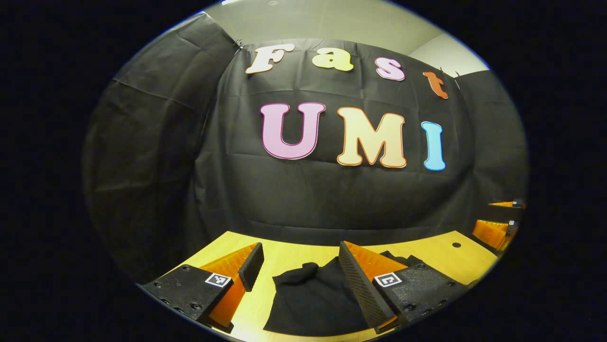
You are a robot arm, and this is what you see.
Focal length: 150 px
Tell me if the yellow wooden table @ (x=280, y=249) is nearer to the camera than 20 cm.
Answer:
no
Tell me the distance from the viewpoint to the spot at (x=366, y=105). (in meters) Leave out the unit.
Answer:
0.590
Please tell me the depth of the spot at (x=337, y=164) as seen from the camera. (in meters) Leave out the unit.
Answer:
0.601
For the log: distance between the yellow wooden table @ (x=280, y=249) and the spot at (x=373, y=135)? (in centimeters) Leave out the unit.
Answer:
62.5
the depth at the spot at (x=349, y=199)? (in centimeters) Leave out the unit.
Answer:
60.1
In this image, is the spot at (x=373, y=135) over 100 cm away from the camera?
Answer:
no
